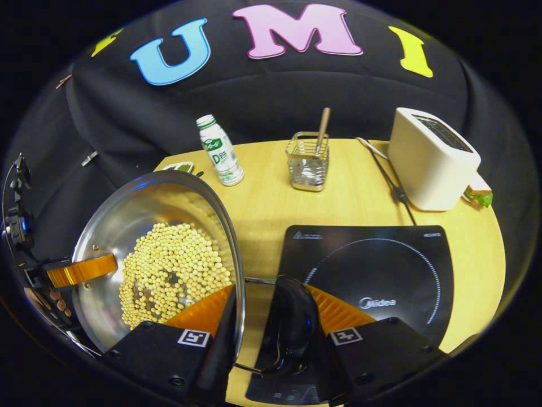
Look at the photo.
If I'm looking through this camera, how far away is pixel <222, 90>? Looks like 53.5 centimetres.
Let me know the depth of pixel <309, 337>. Depth: 6.5 centimetres.
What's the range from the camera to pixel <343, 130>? That's 60.0 centimetres.
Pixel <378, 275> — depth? 19.2 centimetres from the camera.
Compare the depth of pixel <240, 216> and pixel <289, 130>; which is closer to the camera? Pixel <240, 216> sits closer.
